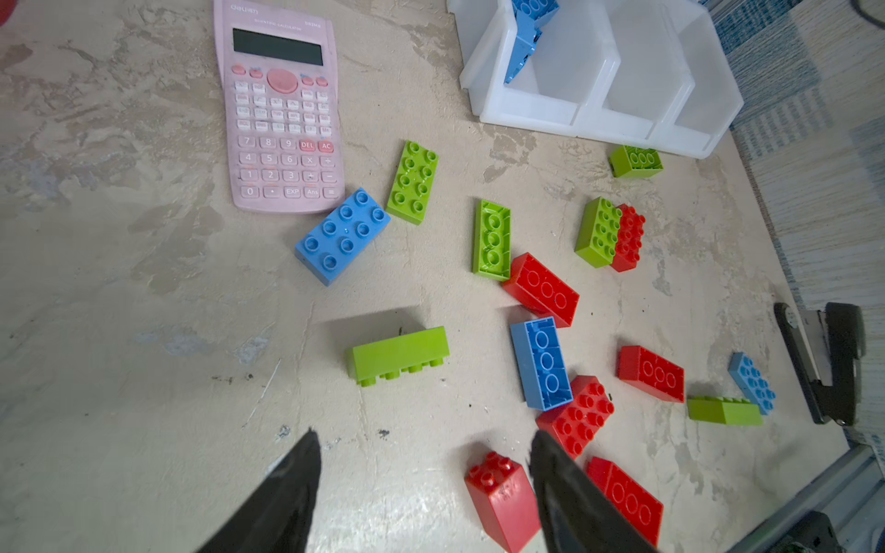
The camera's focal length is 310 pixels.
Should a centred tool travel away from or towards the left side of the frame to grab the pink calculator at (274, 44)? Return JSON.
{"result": "towards"}

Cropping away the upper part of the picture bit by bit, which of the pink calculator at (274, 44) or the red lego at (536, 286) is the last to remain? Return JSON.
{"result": "the red lego"}

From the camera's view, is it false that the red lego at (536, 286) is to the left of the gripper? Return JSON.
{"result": "yes"}

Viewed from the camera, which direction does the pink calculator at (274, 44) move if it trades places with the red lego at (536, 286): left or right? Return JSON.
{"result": "right"}

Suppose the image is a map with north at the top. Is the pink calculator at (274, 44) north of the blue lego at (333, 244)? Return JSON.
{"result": "yes"}

